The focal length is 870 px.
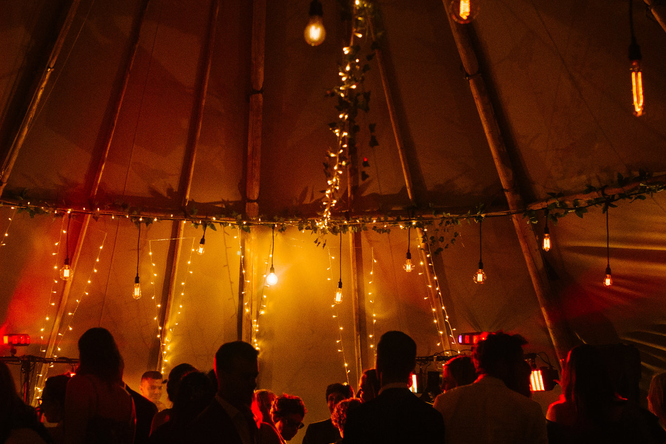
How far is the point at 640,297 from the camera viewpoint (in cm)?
786

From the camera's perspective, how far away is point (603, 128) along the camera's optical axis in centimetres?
678

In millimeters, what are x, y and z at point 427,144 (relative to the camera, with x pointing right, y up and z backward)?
(798, 664, -7597)

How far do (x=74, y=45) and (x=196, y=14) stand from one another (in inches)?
38.9

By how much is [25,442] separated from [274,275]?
5746 mm

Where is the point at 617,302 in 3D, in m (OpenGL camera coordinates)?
(2.52, -0.72, -7.94)

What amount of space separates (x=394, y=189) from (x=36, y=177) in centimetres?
320

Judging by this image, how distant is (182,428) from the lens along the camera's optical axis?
305 cm

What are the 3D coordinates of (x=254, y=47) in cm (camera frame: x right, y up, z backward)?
(-62, 137, -690)

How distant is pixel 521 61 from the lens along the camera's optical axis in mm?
6685

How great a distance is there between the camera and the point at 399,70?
7.18 m

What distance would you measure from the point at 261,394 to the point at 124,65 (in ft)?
10.7

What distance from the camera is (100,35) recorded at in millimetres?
6816

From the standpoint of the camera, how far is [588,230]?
761cm

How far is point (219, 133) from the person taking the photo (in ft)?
24.9

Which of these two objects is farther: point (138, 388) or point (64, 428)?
point (138, 388)

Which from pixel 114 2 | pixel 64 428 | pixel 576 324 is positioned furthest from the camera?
pixel 576 324

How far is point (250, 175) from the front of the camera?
763 centimetres

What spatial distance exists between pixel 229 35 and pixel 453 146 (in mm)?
2118

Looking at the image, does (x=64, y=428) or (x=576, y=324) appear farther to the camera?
(x=576, y=324)

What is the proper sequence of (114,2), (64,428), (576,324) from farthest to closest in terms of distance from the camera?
1. (576,324)
2. (114,2)
3. (64,428)

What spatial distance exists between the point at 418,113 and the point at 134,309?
3.24 metres
